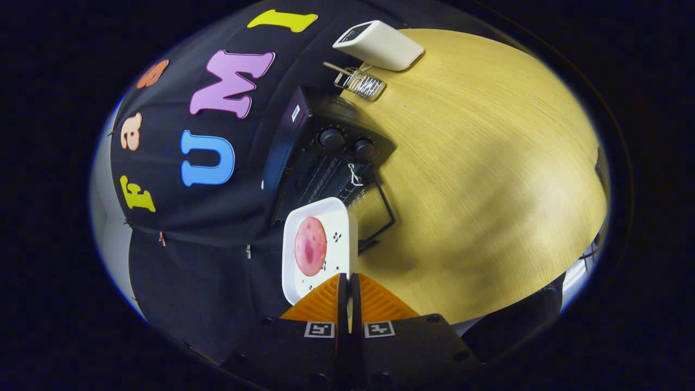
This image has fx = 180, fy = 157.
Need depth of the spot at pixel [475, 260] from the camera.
Maybe 0.207 meters.
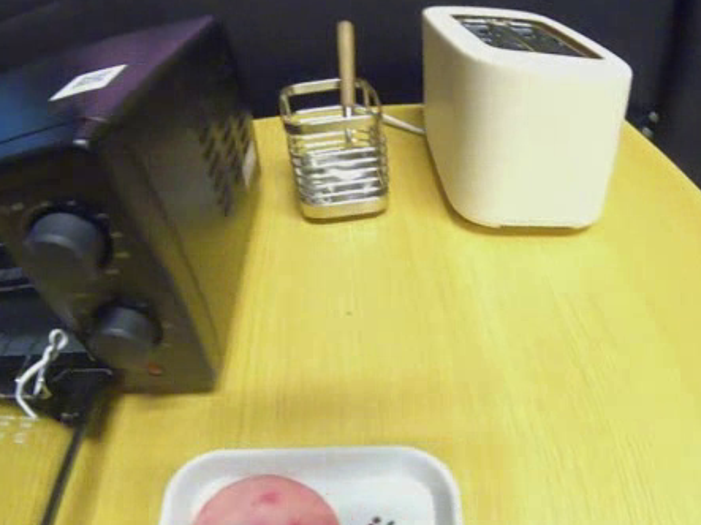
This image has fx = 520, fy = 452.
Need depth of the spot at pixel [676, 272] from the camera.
Maybe 0.344 meters.
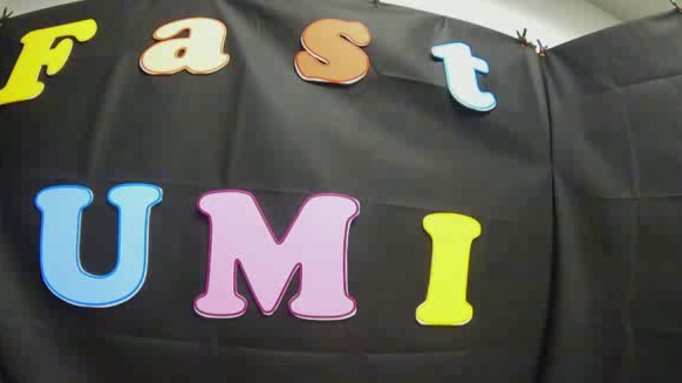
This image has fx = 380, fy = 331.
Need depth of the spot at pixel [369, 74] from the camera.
Maybe 1.023 meters.
